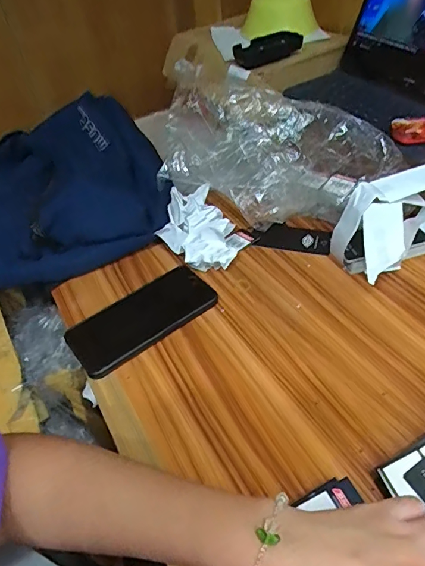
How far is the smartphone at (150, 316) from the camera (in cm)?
49.2
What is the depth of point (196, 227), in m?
0.539
